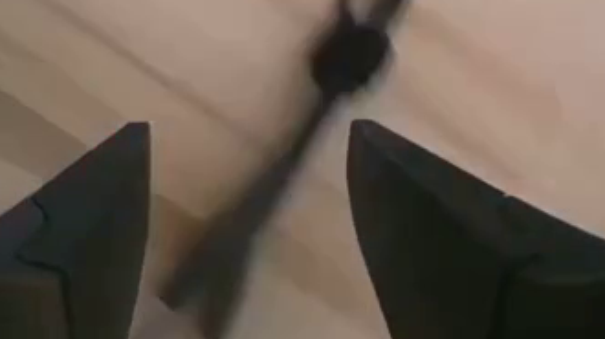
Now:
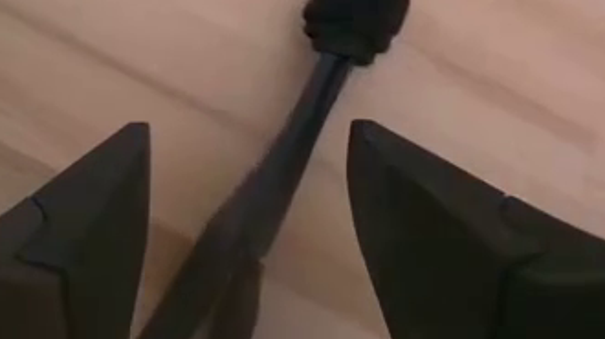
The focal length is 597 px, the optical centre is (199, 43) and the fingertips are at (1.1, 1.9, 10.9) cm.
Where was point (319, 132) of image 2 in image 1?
[307, 148]
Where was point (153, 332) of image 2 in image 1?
[170, 288]
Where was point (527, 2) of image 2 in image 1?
[483, 63]
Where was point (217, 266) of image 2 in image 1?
[222, 241]
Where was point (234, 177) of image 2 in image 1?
[234, 173]
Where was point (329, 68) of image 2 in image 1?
[320, 98]
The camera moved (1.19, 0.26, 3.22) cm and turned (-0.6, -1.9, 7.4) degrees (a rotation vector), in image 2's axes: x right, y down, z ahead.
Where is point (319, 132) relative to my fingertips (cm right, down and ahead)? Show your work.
In image 1: (307, 148)
Lens distortion: small
With the camera's turn undone = (307, 148) rotated by (0.6, 1.9, -7.4) degrees = (340, 126)
Shift in x = 340 - 319 = 21 px
Pixels from centre = 340 - 199 = 141 px
Depth = (focal length * move right - pixels from centre * move ahead) / shift = (597 * 1.19 - 141 * 3.22) / 21 = (710.43 - 454.02) / 21 = 256.41 / 21 = 12.2 cm
Right of the camera = (x - centre x) * depth / focal length = (319 - 199) * 12.2 / 597 = 2.5 cm
Down from the camera = (y - centre y) * depth / focal length = (132 - 43) * 12.2 / 597 = 1.8 cm
Offset = (right, down, depth) - fingertips = (2.5, 1.8, 12.2) - (1.1, 1.9, 10.9) = (1.4, -0.1, 1.3) cm
If I closed now, would that point be between the fingertips? maybe
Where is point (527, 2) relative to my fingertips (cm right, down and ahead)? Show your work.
In image 1: (483, 63)
Lens distortion: small, but the parallax is too slight for a reliable depth
Estimated depth ≈ 14.5 cm
Right of the camera = (x - centre x) * depth / focal length = (527 - 199) * 14.5 / 597 = 8.0 cm
Down from the camera = (y - centre y) * depth / focal length = (2 - 43) * 14.5 / 597 = -1.0 cm
Offset = (right, down, depth) - fingertips = (8.0, -1.0, 14.5) - (1.1, 1.9, 10.9) = (6.9, -2.9, 3.6) cm
If I closed now, would that point be between the fingertips? no
